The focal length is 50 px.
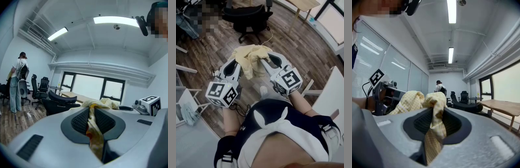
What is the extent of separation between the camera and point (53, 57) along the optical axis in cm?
333.7

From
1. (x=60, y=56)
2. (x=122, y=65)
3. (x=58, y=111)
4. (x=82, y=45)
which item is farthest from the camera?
(x=60, y=56)

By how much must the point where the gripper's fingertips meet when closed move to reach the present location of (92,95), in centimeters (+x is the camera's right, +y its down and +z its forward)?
(43.1, 56.8, 237.0)

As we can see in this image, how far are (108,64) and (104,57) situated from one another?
0.819 meters

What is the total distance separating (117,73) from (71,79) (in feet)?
8.603

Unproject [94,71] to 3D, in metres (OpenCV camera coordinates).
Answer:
(0.529, -0.606, 2.338)

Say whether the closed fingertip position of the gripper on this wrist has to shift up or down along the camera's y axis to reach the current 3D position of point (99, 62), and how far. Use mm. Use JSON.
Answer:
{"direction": "up", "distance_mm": 818}

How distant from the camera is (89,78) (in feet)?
8.881

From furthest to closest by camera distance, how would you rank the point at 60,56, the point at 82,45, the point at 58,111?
the point at 60,56 → the point at 82,45 → the point at 58,111

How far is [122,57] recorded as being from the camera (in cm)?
169.1

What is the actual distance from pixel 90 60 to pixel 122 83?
1.928 m

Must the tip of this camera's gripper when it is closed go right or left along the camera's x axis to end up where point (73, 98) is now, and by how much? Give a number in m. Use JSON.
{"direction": "left", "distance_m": 0.148}

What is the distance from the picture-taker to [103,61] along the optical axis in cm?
205.7

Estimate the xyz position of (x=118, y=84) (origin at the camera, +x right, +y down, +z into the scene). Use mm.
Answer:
(1672, 29, 2035)

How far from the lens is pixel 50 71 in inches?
135.41

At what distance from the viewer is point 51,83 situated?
11.633 ft

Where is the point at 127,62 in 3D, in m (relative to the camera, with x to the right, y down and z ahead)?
(1.884, -0.949, 1.587)

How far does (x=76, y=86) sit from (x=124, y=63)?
274.4 cm

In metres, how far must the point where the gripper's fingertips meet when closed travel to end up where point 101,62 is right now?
1.808

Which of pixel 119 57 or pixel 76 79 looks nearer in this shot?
pixel 119 57

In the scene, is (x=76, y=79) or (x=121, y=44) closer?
(x=121, y=44)

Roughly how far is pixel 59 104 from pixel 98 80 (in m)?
2.226

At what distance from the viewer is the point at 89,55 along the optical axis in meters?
2.409

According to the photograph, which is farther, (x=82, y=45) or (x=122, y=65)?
(x=82, y=45)

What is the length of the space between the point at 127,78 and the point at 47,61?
4935 mm

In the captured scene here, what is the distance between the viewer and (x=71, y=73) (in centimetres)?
325.3

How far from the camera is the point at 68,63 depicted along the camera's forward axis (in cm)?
233.3
